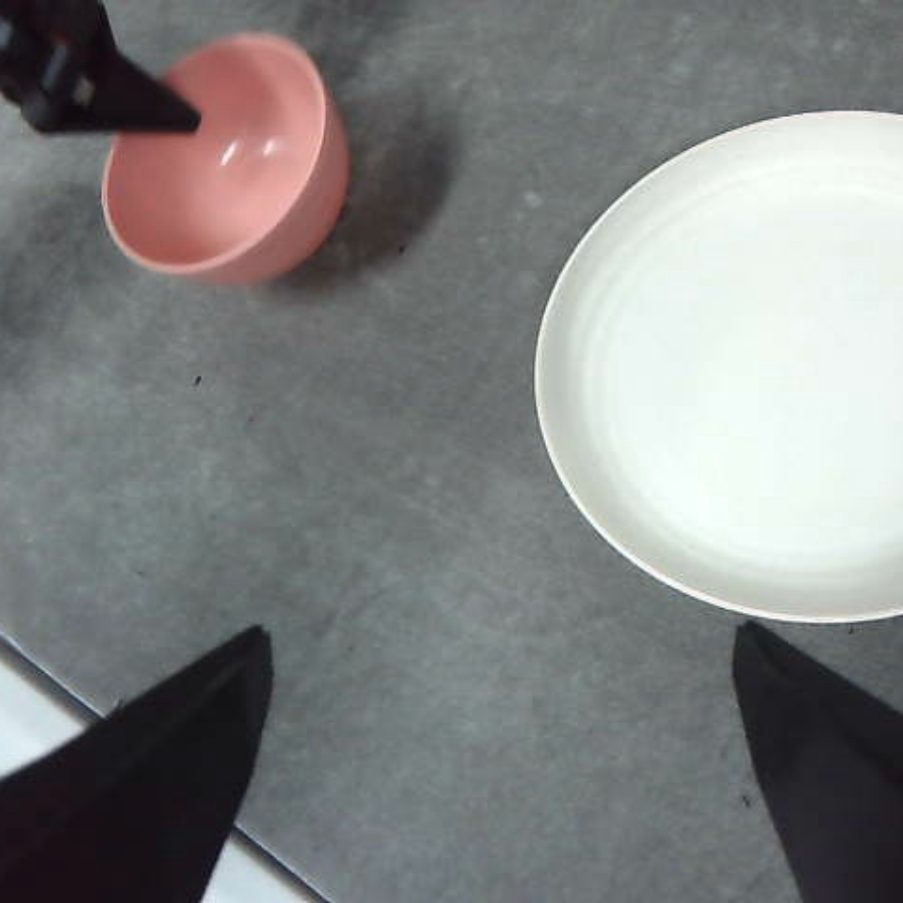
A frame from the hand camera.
Q: need width of the red bowl at [234, 158]
A: 11.7 centimetres
Q: The white plate at [817, 360] and the red bowl at [234, 158]: which is further from the camera?
A: the red bowl
